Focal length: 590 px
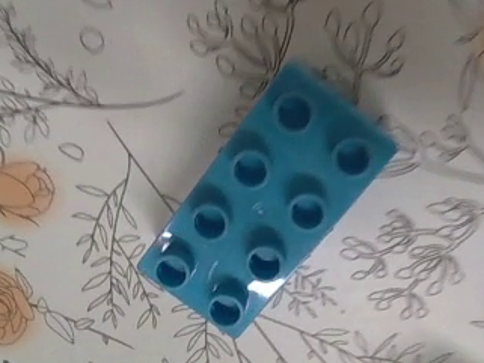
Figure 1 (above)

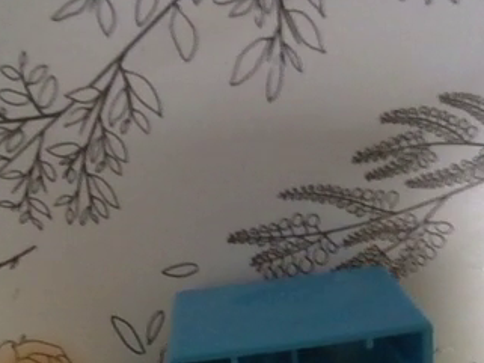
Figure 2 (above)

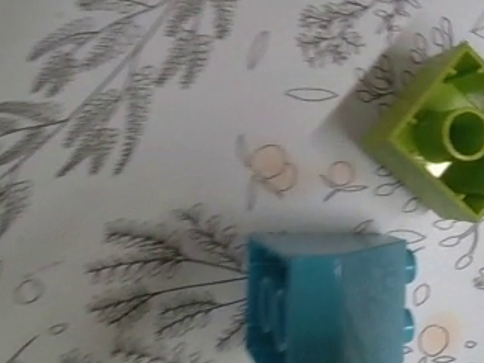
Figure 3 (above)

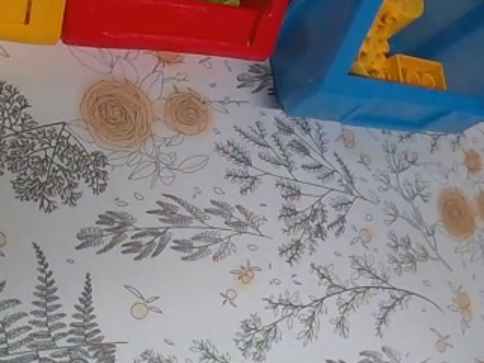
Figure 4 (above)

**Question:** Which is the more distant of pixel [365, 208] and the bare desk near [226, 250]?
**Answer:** pixel [365, 208]

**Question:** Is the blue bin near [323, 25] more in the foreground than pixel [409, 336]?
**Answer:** yes

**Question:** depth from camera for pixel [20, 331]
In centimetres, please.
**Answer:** 25.6 centimetres

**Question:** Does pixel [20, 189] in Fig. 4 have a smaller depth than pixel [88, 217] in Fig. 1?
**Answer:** no

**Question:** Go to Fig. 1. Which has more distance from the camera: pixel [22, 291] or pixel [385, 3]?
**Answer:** pixel [22, 291]

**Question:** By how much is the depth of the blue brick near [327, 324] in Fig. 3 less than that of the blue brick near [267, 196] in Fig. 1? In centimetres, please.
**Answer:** 2.5 centimetres

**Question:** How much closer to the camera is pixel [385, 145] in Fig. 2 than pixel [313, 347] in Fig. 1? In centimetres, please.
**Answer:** 7.9 centimetres

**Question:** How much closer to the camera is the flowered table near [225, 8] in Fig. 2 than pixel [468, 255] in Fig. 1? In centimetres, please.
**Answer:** 7.1 centimetres

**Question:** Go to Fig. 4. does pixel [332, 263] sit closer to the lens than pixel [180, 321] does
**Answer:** no

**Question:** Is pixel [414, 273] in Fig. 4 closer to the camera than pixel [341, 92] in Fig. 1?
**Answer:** no

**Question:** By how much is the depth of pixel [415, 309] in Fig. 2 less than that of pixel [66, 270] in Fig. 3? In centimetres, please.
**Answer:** 7.7 centimetres

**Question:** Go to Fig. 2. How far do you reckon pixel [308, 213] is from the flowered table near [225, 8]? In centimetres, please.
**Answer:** 3.2 centimetres

